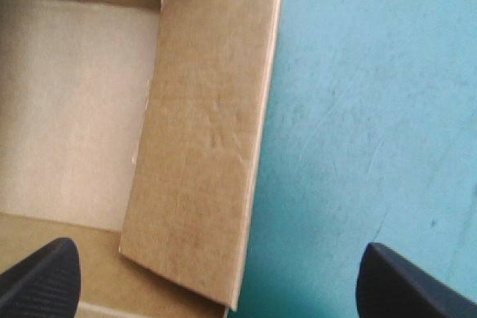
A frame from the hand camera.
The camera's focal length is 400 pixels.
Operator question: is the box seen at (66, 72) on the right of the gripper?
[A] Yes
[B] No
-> [B] No
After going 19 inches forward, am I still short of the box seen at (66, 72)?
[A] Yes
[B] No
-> [B] No
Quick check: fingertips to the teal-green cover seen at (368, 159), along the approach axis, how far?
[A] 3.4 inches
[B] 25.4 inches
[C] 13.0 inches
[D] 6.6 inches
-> [D] 6.6 inches
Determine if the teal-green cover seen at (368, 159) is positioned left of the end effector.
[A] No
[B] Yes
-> [A] No
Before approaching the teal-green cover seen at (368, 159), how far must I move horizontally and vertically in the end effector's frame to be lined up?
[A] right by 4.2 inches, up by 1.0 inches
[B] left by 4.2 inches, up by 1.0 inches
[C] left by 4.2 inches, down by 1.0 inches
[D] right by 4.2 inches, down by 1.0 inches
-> [D] right by 4.2 inches, down by 1.0 inches
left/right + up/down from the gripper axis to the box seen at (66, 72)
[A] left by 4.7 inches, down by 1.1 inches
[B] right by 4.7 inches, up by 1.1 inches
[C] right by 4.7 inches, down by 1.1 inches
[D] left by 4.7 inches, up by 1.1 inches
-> [D] left by 4.7 inches, up by 1.1 inches
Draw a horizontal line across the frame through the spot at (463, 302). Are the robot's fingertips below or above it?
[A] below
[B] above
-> [B] above
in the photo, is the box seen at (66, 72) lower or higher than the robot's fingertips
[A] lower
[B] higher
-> [B] higher
